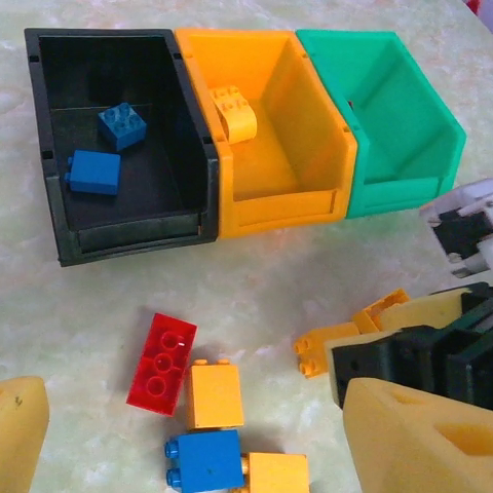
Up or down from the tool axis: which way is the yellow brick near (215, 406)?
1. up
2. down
2. down
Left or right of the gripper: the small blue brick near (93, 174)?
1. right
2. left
2. left
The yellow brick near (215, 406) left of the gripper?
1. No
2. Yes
1. No
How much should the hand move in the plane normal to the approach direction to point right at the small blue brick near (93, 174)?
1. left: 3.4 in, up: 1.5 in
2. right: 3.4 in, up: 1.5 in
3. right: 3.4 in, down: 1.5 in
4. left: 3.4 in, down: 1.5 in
4. left: 3.4 in, down: 1.5 in
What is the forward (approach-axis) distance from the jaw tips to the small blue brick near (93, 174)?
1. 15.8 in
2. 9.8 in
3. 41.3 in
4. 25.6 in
2. 9.8 in
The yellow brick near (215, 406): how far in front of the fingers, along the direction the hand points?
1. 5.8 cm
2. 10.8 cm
2. 10.8 cm
